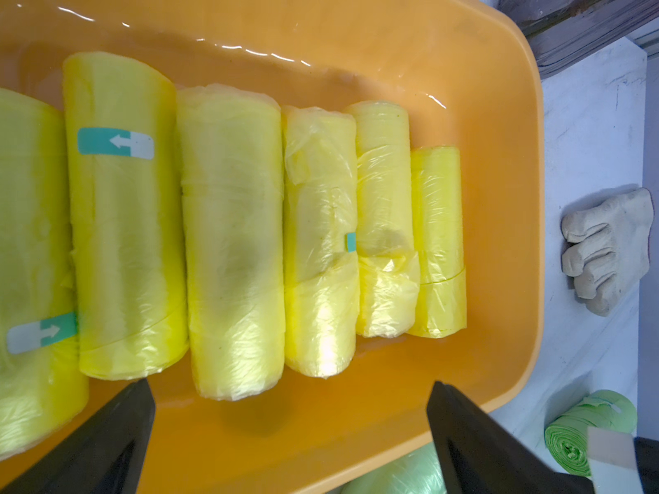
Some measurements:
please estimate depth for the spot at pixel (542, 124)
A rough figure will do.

About 22 cm.

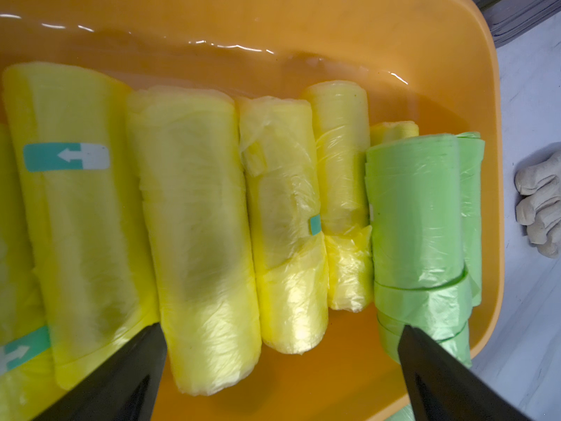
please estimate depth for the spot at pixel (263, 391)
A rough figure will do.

About 15 cm.

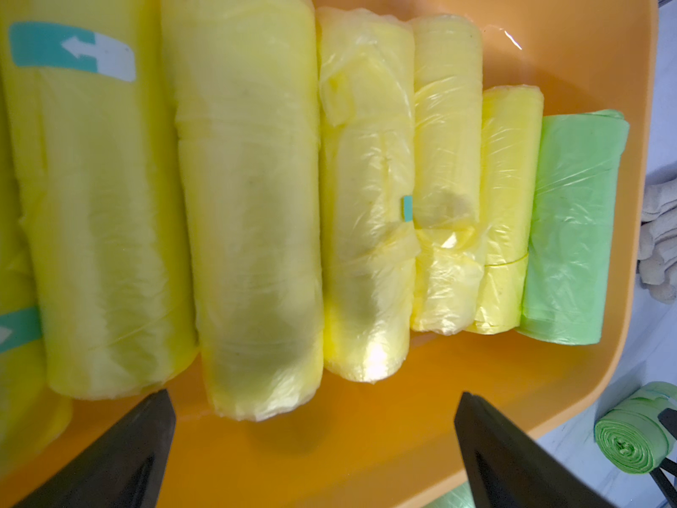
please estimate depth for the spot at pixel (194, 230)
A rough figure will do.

About 9 cm.

